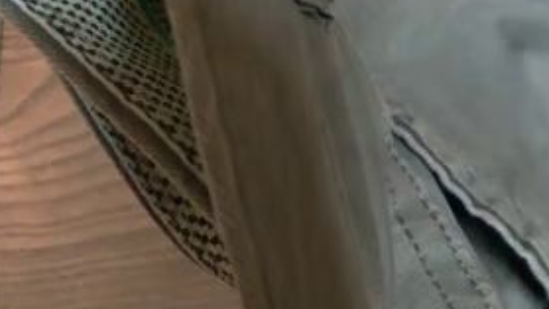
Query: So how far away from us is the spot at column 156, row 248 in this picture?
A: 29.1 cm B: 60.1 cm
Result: A: 29.1 cm
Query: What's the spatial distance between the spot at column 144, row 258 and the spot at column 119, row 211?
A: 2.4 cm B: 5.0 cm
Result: A: 2.4 cm
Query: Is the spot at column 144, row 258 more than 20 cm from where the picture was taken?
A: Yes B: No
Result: A: Yes
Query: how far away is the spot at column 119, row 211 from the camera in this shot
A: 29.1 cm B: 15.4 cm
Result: A: 29.1 cm
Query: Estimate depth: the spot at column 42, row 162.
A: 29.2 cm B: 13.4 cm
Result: A: 29.2 cm
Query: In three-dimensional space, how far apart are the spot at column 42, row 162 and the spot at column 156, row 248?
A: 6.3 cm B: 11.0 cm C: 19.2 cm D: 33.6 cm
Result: A: 6.3 cm
